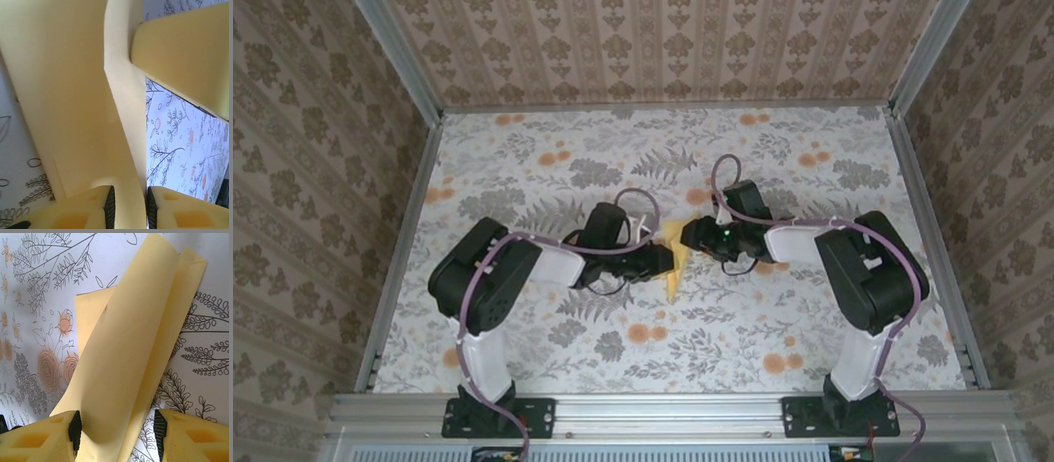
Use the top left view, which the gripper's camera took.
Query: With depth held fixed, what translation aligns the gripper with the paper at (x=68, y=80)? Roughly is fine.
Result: left 2 centimeters; up 5 centimeters
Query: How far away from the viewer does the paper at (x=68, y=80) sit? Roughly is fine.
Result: around 8 centimeters
